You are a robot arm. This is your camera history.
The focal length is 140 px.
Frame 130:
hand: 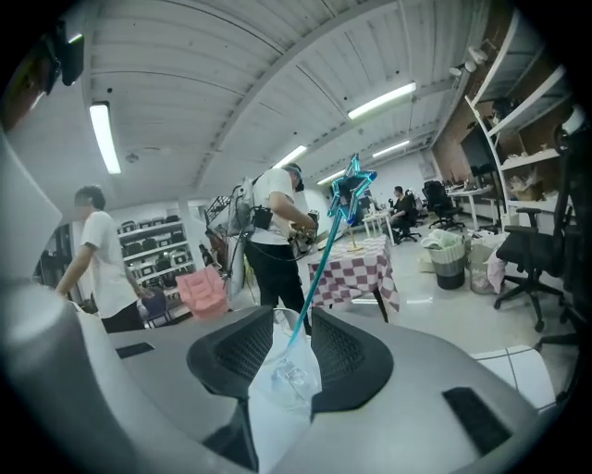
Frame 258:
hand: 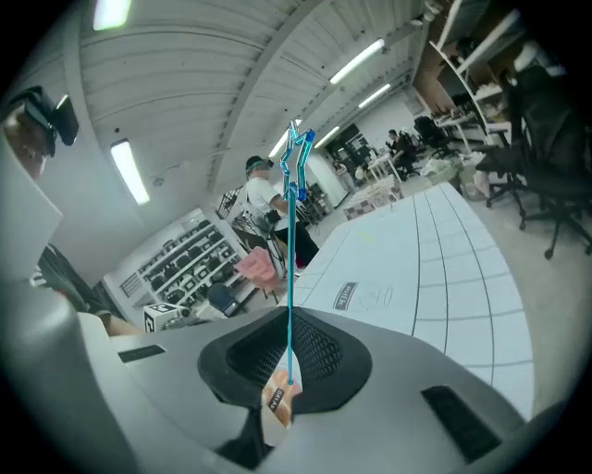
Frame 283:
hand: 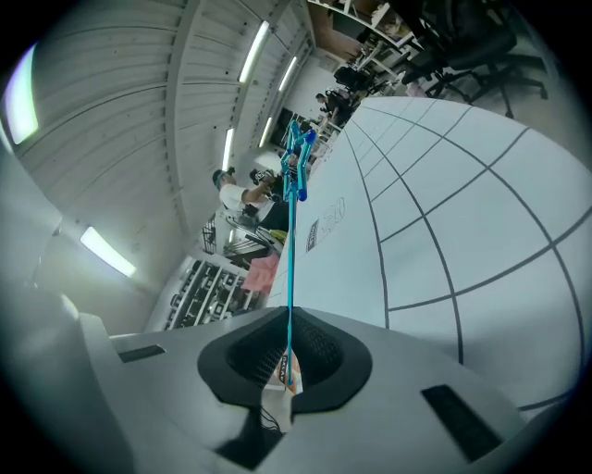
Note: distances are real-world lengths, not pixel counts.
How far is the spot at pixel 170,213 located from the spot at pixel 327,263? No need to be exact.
Close to 3.5 m.
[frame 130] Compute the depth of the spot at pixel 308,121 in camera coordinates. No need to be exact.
2.3 m or so.
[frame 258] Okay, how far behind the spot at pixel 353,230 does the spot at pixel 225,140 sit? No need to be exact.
by 1.5 m
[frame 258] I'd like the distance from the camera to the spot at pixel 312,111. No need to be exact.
Around 2.8 m.
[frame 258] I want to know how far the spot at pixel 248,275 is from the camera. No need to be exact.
2.2 m or so.
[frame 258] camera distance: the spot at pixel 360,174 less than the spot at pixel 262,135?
yep
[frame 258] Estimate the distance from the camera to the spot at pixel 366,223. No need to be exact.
Depth: 0.6 m.
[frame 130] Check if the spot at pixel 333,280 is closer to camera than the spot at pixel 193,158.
yep
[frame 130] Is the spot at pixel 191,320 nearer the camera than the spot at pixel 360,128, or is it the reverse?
The spot at pixel 191,320 is closest.
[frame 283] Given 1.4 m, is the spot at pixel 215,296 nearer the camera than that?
nope
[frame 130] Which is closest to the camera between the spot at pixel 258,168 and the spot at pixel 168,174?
The spot at pixel 168,174 is in front.
